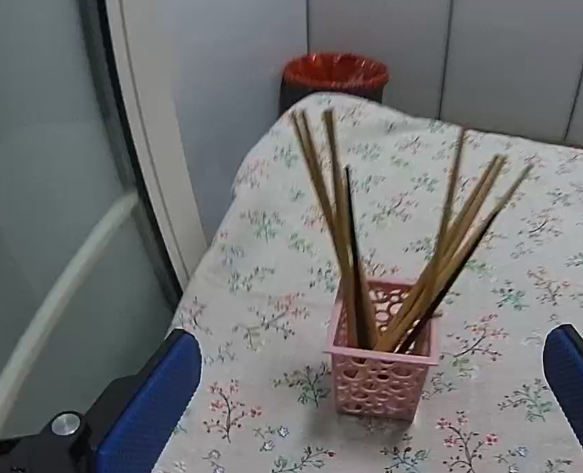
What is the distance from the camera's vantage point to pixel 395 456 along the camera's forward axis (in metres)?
0.302

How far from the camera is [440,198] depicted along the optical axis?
0.536 metres

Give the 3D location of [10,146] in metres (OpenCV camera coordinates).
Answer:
(-0.192, -0.055, 0.237)

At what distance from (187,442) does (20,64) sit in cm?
31.1

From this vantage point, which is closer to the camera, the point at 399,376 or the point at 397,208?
the point at 399,376

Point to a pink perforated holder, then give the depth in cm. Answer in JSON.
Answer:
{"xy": [382, 368], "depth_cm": 28.1}

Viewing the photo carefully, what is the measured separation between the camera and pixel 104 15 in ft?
0.909

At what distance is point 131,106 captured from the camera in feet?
1.106

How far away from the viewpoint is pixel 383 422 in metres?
0.326

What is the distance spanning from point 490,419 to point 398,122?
49.9 centimetres

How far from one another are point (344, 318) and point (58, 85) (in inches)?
10.88

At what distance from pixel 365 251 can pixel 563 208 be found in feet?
0.959

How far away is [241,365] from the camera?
0.383 m

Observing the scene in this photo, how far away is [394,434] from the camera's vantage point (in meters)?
0.318

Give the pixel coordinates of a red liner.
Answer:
(335, 77)

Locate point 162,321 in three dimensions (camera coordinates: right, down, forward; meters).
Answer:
(-0.147, 0.094, 0.461)

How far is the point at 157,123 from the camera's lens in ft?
1.238

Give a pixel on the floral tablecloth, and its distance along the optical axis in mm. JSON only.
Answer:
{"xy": [555, 256], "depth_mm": 440}

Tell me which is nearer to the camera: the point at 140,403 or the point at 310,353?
the point at 140,403

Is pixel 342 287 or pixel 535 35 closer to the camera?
pixel 342 287
